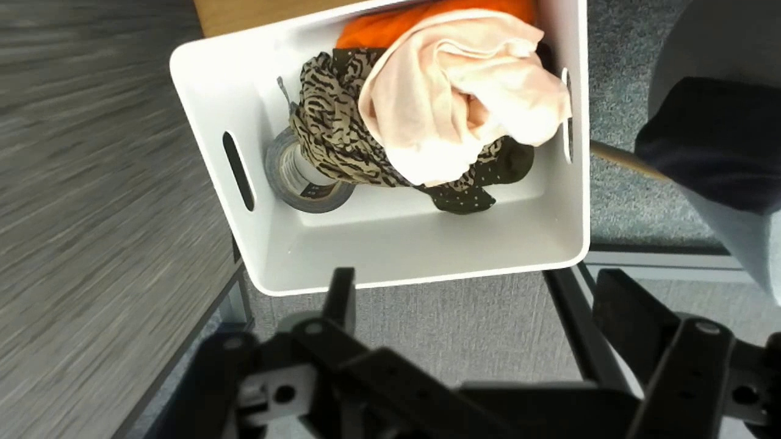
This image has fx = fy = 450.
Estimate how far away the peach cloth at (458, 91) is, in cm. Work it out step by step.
Actual span ~ 17.8 cm
Opposite edges: (368, 129), (538, 59)
Apparent span = sqrt((538 - 368)**2 + (129 - 59)**2) = 184 px
Depth = focal length * actual span / apparent span = 450 * 17.8 / 184 = 43.5 cm
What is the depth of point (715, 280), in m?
1.384
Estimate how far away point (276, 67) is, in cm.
57.9
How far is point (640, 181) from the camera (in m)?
1.288
